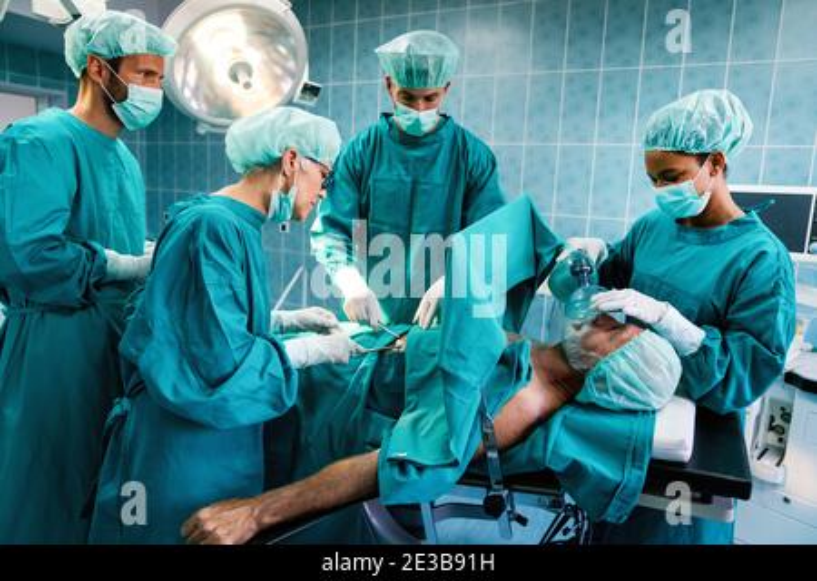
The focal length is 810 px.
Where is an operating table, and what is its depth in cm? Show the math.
Pixel: (505, 500)
Edges: (255, 540), (745, 456)
Apparent size = √((745 - 255)² + (540 - 456)²) = 497 px
True size ≈ 90.8 cm
Distance from the camera = focal length × true size / apparent size = 810 × 90.8 / 497 = 148.0 cm
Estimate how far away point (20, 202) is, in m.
1.733
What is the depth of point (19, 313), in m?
1.872
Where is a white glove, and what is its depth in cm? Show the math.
Pixel: (654, 318)
Edges: (600, 293), (701, 342)
Apparent size = √((701 - 600)² + (342 - 293)²) = 112 px
True size ≈ 21.4 cm
Distance from the camera = focal length × true size / apparent size = 810 × 21.4 / 112 = 154.8 cm
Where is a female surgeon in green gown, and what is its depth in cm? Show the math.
Pixel: (699, 280)
Edges: (696, 541), (699, 91)
Apparent size = √((699 - 696)² + (541 - 91)²) = 450 px
True size ≈ 91.2 cm
Distance from the camera = focal length × true size / apparent size = 810 × 91.2 / 450 = 164.2 cm
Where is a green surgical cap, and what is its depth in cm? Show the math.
Pixel: (280, 138)
Edges: (227, 142), (338, 133)
Apparent size = √((338 - 227)² + (142 - 133)²) = 111 px
True size ≈ 22.4 cm
Distance from the camera = focal length × true size / apparent size = 810 × 22.4 / 111 = 163.5 cm
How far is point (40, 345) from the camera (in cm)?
183.1
